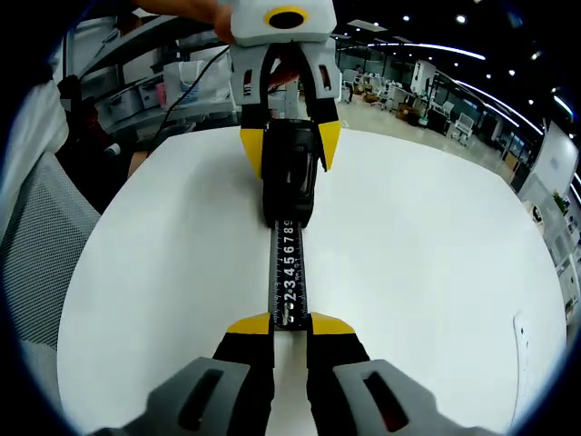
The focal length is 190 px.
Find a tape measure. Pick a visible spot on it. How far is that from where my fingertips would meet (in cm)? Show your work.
Where the fingertips would meet: pixel (300, 312), depth ≈ 12.5 cm
Tape measure: pixel (289, 311), depth ≈ 11.9 cm
Ahead = object depth - fingertip depth = 11.9 - 12.5 = -0.6 cm
Right of the fingertips ≈ -0.8 cm
Down from the fingertips ≈ -0.4 cm
Straight-line distance = √(ahead² + right² + down²) = √((-0.6)² + (-0.8)² + (-0.4)²) = 1.1 cm
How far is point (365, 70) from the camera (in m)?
3.90
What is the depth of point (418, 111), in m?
3.10
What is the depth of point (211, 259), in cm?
15.6
